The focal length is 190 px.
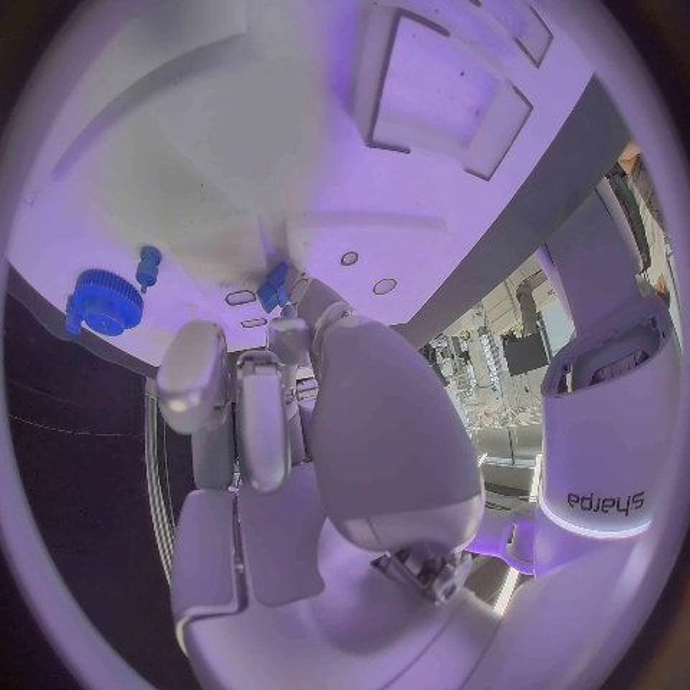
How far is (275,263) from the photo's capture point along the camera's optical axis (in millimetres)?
121

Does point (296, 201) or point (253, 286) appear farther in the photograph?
point (253, 286)

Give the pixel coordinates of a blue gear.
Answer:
(104, 301)

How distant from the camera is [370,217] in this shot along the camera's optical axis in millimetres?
106

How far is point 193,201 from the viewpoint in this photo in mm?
70

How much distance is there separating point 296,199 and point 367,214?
4.2 cm

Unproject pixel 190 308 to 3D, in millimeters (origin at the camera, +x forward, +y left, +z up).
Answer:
(138, 129, 26)

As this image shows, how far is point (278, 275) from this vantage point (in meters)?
0.122

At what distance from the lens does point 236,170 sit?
6.6cm

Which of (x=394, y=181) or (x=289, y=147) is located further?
(x=394, y=181)

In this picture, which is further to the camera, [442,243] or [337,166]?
[442,243]

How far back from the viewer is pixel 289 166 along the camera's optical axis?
0.073 m

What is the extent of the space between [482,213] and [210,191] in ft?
0.589

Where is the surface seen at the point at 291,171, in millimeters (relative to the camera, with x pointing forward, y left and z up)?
(75, 22, 65)

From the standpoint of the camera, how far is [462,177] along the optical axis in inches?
3.42

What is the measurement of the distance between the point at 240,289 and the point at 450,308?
290 millimetres

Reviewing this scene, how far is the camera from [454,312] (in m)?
0.295

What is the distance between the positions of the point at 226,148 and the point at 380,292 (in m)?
0.148
